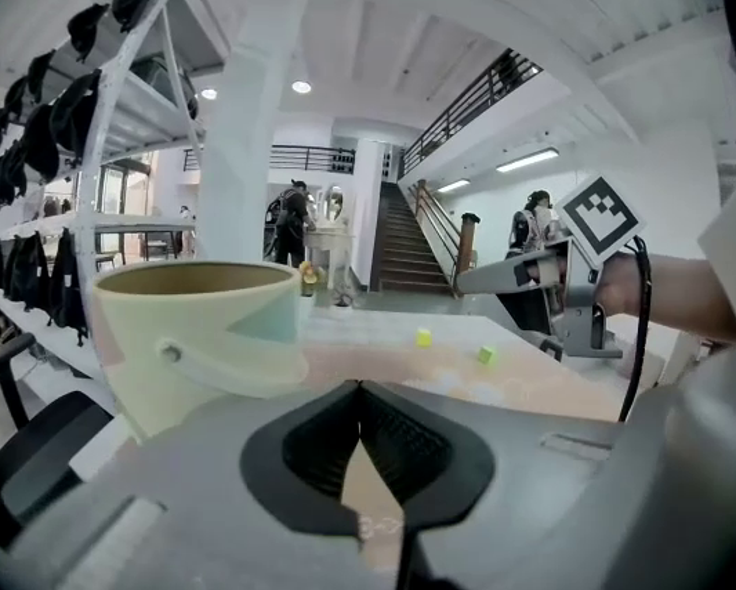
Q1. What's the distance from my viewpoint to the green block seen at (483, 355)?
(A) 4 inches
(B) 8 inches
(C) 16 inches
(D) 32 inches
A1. (C)

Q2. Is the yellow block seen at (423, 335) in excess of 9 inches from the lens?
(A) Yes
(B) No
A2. (A)

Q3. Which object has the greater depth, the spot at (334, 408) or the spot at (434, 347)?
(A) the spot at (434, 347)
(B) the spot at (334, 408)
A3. (A)

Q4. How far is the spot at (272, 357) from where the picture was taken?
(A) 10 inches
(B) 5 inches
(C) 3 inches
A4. (B)

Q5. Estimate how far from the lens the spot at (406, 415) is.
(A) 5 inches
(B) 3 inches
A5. (B)

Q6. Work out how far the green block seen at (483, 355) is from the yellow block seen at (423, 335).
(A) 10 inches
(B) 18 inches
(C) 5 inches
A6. (C)

